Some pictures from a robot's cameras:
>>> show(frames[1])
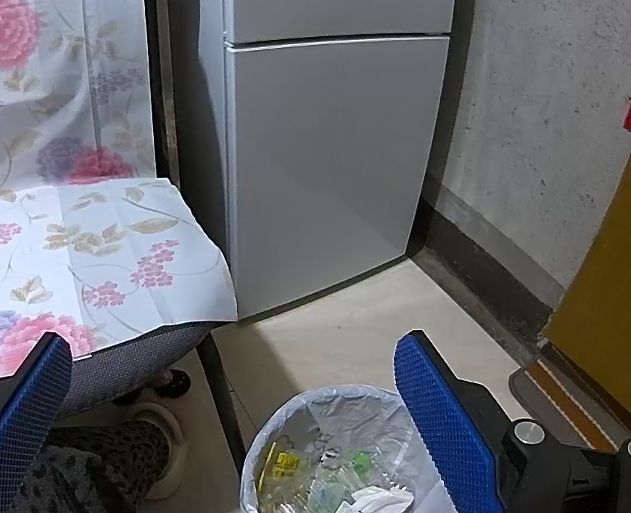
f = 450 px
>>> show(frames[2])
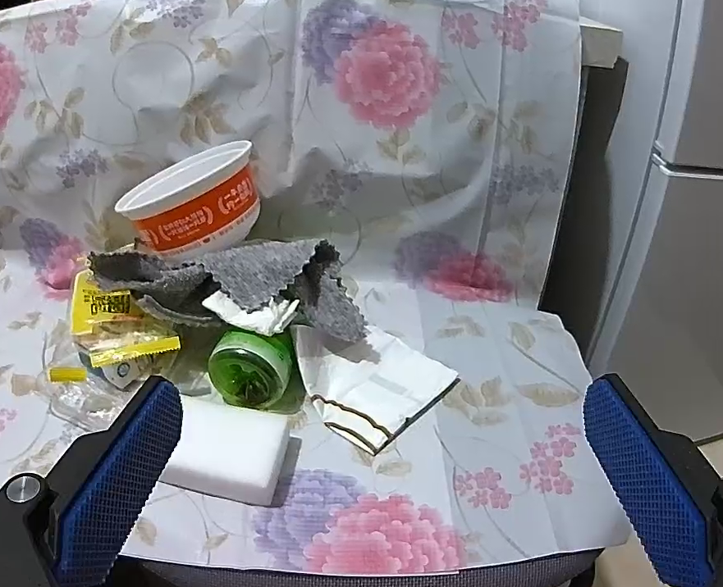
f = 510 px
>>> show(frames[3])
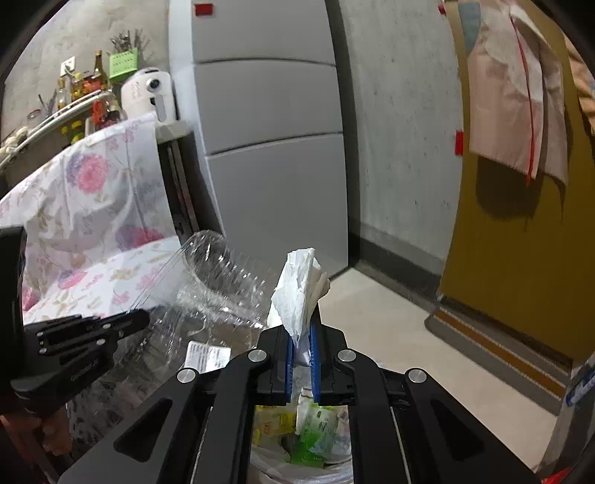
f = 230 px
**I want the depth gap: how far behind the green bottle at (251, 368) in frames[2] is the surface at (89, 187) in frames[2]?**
Approximately 0.111 m

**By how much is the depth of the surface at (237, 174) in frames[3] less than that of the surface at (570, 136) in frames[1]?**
0.183 m

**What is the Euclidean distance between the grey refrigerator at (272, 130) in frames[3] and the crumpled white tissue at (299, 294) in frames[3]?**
Approximately 0.602 m

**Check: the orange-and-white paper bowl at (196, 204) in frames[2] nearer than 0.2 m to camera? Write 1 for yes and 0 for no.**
0

